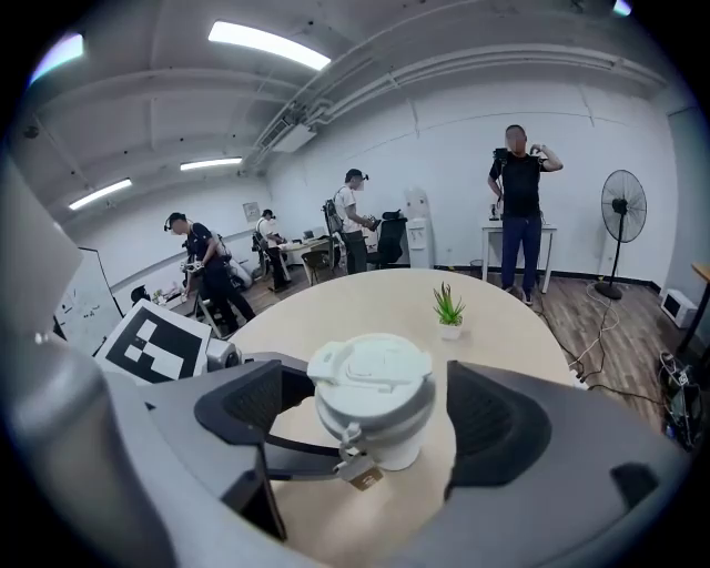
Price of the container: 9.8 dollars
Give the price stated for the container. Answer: 9.8 dollars
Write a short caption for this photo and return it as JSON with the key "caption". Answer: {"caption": "A gripper reaches around a white lidded container in a busy workroom"}
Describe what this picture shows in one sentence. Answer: A fisheye view from a gripper shows its two jaws on either side of a white lidded container at a round light-wood table, with several people standing in a white-walled room behind it.
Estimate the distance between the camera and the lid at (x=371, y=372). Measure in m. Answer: 0.10 m
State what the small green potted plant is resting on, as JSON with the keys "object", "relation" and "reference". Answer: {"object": "small green potted plant", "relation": "on", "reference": "round light-wood table"}
